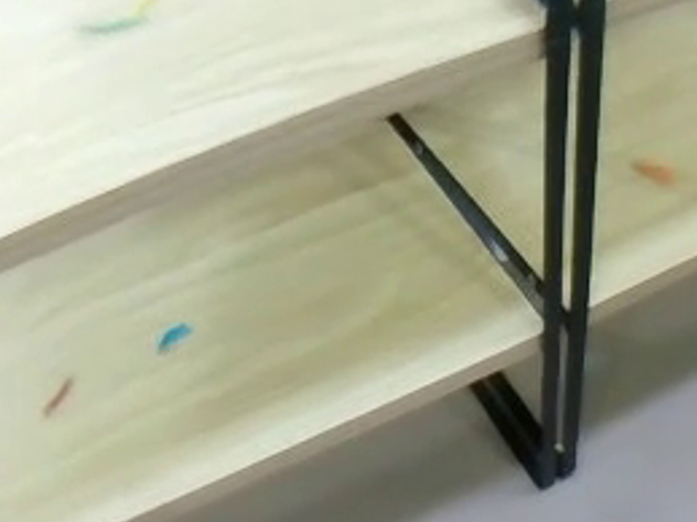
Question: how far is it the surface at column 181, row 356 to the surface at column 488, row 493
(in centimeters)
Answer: 22.0

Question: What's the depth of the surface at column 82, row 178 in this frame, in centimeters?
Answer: 32.5

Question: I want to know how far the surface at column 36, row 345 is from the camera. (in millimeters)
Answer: 518

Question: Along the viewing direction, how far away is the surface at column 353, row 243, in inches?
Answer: 21.0

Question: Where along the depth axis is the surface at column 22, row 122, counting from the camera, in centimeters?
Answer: 35.3

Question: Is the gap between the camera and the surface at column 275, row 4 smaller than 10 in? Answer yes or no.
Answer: no

